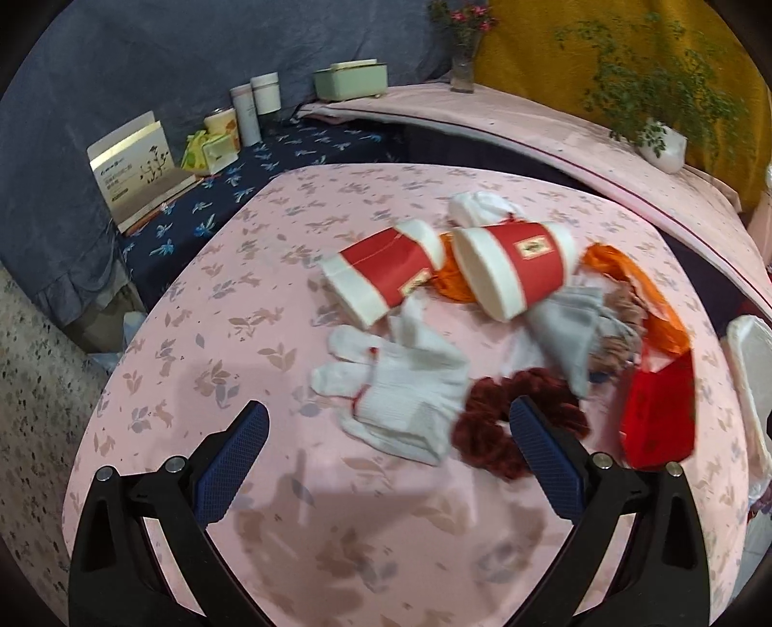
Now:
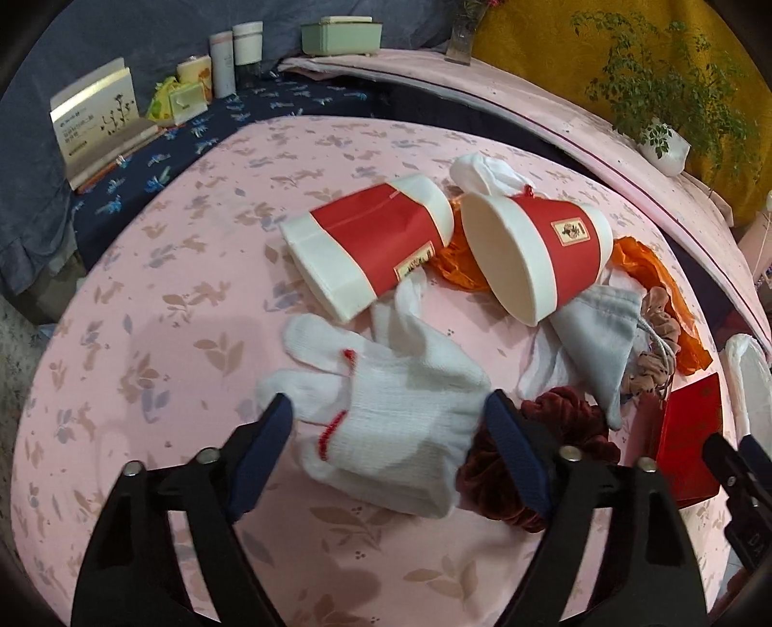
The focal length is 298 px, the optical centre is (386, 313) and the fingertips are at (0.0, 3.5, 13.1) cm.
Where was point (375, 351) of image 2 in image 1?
[390, 347]
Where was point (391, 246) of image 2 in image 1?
[397, 273]
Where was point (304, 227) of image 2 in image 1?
[336, 264]
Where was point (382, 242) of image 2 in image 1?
[391, 271]
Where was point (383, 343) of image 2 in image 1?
[397, 342]
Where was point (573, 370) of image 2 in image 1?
[546, 355]
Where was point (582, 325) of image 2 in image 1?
[550, 319]
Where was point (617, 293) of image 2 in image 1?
[580, 291]
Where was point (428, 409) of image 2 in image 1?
[427, 383]
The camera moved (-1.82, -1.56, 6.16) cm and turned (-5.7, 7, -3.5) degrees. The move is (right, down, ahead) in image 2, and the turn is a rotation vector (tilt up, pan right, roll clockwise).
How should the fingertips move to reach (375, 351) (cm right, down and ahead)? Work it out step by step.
In image 1: (390, 347)
Lens distortion: small
With the camera's turn undone = (390, 347) rotated by (5.7, -7, 3.5) degrees = (352, 316)
Disparity in y = 316 - 351 = -35 px
Pixels from centre = 316 - 313 = 3 px
Depth = (focal length * move down - pixels from centre * move ahead) / disparity = (298 * (-1.56) - 3 * 6.16) / (-35) = (-464.88 - 18.48) / (-35) = -483.36 / (-35) = 13.8 cm
Right of the camera = (x - centre x) * depth / focal length = (375 - 386) * 13.8 / 298 = -0.5 cm
Down from the camera = (y - centre y) * depth / focal length = (351 - 313) * 13.8 / 298 = 1.8 cm
Offset = (right, down, depth) - fingertips = (-0.5, 1.8, 13.8) - (0.0, 3.5, 13.1) = (-0.5, -1.7, 0.7) cm
Between the fingers? maybe
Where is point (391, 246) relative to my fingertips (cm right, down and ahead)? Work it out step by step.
In image 1: (397, 273)
Lens distortion: small
With the camera's turn undone = (397, 273) rotated by (5.7, -7, 3.5) degrees = (364, 242)
Disparity in x = 364 - 391 = -27 px
Pixels from centre = 364 - 386 = -22 px
Depth = (focal length * move right - pixels from centre * move ahead) / disparity = (298 * (-1.82) - (-22) * 6.16) / (-27) = (-542.36 - (-135.52)) / (-27) = -406.84 / (-27) = 15.1 cm
Right of the camera = (x - centre x) * depth / focal length = (391 - 386) * 15.1 / 298 = 0.3 cm
Down from the camera = (y - centre y) * depth / focal length = (246 - 313) * 15.1 / 298 = -3.4 cm
Offset = (right, down, depth) - fingertips = (0.3, -3.4, 15.1) - (0.0, 3.5, 13.1) = (0.3, -6.9, 2.0) cm
Between the fingers? no
